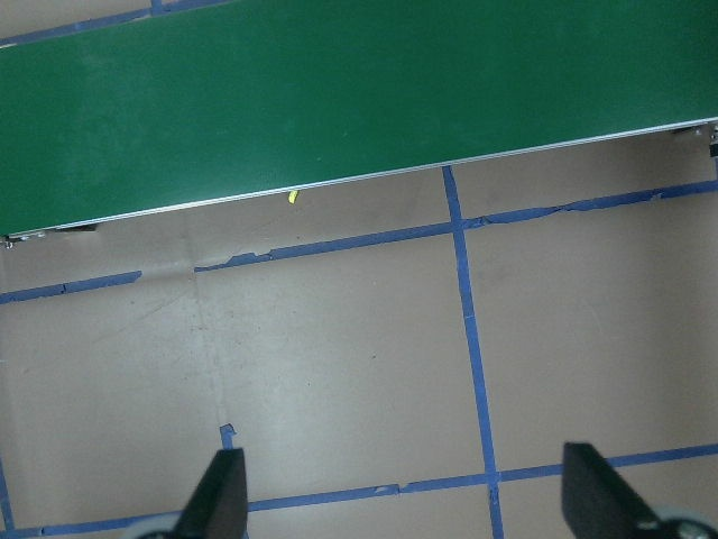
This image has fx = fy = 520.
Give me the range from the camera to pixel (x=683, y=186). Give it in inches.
18.3
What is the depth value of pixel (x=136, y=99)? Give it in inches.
16.2
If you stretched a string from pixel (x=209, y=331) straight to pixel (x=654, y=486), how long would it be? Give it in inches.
17.5
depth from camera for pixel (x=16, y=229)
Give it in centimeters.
42.0
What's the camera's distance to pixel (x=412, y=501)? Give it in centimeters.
49.6
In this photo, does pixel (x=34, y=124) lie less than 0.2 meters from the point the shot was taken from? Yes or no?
no
